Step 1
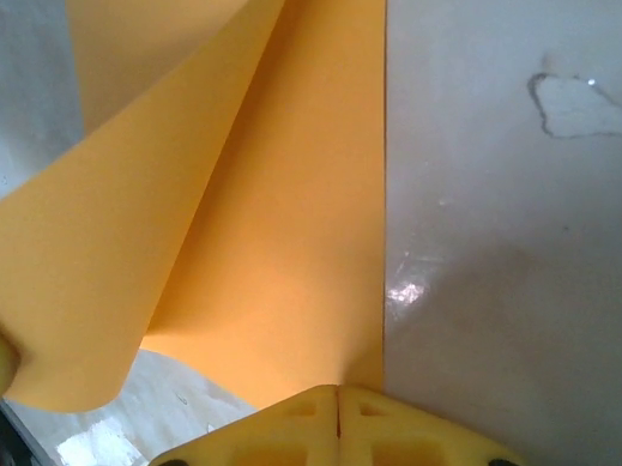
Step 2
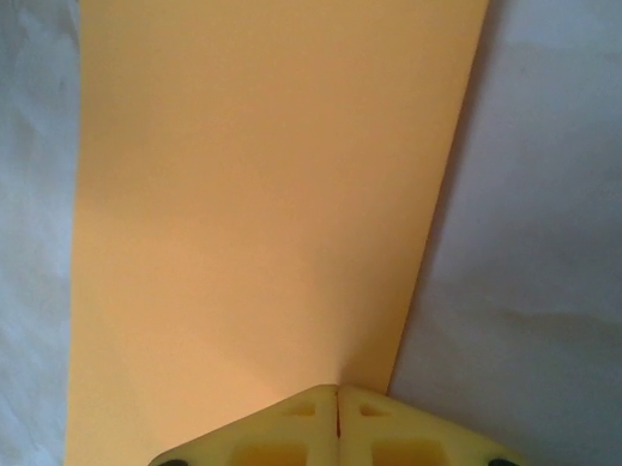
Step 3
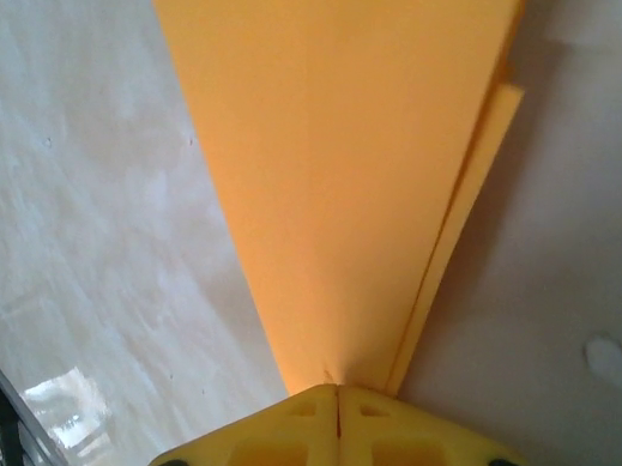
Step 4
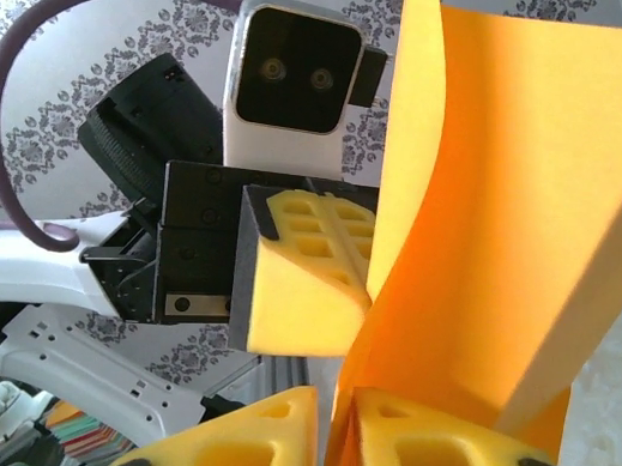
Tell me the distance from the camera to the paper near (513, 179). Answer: around 0.087m
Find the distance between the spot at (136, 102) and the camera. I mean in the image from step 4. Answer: around 0.228m
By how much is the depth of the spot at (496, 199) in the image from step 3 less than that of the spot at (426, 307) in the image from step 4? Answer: 0.032m
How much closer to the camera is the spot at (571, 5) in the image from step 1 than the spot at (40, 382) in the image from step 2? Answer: 0.119m
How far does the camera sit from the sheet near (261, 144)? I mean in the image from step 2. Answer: around 0.092m
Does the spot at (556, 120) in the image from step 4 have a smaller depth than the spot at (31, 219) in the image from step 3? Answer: yes
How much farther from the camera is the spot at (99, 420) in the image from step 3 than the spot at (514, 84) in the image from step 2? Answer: 0.137m
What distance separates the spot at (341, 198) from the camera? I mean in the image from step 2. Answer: around 0.084m
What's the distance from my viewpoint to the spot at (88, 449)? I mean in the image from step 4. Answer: around 0.852m
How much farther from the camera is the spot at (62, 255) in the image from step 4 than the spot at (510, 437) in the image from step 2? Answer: 0.242m
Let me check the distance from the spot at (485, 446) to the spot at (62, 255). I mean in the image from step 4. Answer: around 0.314m
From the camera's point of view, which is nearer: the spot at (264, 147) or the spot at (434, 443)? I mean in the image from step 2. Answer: the spot at (434, 443)
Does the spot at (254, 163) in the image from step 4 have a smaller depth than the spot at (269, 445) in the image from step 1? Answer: no
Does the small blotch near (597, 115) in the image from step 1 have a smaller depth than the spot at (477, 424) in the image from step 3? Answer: yes
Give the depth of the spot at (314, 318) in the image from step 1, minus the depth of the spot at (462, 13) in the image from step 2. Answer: 0.027m
